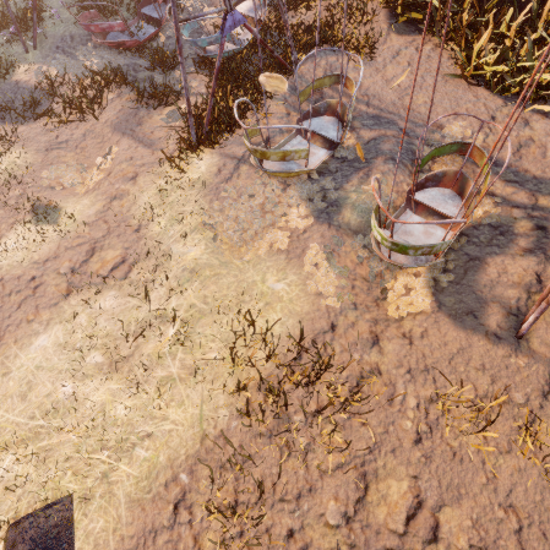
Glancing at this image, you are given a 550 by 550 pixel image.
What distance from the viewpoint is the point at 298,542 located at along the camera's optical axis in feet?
13.6

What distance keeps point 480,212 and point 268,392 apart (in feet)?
14.4

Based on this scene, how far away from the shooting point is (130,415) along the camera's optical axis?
503 cm

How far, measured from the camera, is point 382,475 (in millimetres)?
4285

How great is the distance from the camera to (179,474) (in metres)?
4.63

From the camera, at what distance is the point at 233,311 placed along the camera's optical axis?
559 cm

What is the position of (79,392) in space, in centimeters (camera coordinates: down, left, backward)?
(143, 240, -527)

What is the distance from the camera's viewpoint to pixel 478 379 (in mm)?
4617

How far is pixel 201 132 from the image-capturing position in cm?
690

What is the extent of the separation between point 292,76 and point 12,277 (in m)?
6.22

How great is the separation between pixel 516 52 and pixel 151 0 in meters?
8.00

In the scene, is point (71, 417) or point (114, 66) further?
point (114, 66)

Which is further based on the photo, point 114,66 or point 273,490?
point 114,66

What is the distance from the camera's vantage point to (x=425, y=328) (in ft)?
17.0

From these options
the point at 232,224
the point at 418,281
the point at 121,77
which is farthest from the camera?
the point at 121,77

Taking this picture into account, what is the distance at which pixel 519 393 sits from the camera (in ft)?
14.5

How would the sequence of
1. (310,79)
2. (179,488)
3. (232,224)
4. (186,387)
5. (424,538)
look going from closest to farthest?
1. (424,538)
2. (179,488)
3. (186,387)
4. (232,224)
5. (310,79)

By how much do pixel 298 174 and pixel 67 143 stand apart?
16.7ft

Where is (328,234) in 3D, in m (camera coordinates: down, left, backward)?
(-0.65, -0.86, -6.04)

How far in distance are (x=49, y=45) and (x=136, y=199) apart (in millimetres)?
6158

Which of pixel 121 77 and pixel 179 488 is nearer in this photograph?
pixel 179 488

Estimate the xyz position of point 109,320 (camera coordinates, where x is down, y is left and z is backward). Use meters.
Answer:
(0.59, 2.24, -5.71)

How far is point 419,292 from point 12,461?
5450 millimetres
